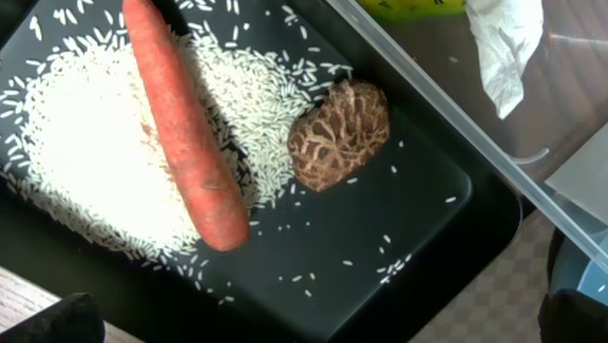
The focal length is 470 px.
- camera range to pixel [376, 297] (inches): 12.1
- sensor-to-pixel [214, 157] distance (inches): 9.2
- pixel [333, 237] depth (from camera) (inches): 11.3
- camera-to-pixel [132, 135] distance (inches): 9.6
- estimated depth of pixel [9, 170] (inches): 9.6
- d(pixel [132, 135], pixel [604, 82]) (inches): 10.9
